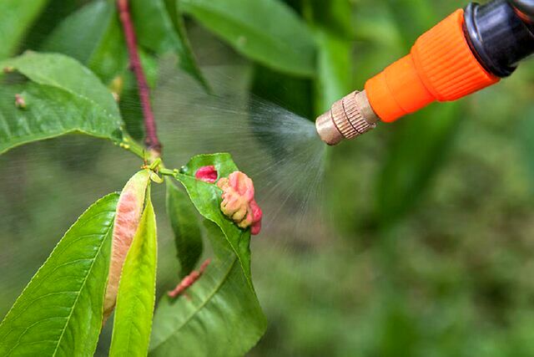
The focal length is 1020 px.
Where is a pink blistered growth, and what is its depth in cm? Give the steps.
Position in the image: (240, 201)
Endpoints: (229, 175), (254, 234)
Span in the image = √((254 − 229)² + (234 − 175)²) = 64 px
Physical span ≈ 2.5 cm
Depth = focal length × physical span ÷ span in the image = 1020 × 2.5 ÷ 64 = 39.8 cm
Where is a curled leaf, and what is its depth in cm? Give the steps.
Position in the image: (125, 232)
Endpoints: (105, 318), (142, 170)
Span in the image = √((142 − 105)² + (318 − 170)²) = 153 px
Physical span ≈ 5.8 cm
Depth = focal length × physical span ÷ span in the image = 1020 × 5.8 ÷ 153 = 38.7 cm
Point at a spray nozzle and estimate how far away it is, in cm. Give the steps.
Position in the image: (346, 119)
Endpoints: (319, 135), (370, 105)
Span in the image = √((370 − 319)² + (135 − 105)²) = 59 px
Physical span ≈ 2.4 cm
Depth = focal length × physical span ÷ span in the image = 1020 × 2.4 ÷ 59 = 41.5 cm
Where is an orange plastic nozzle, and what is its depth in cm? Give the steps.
Position in the image: (429, 73)
Endpoints: (372, 106), (469, 48)
Span in the image = √((469 − 372)² + (106 − 48)²) = 113 px
Physical span ≈ 4.4 cm
Depth = focal length × physical span ÷ span in the image = 1020 × 4.4 ÷ 113 = 39.7 cm
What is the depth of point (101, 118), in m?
0.432
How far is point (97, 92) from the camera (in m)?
0.451
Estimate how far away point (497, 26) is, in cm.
38.0
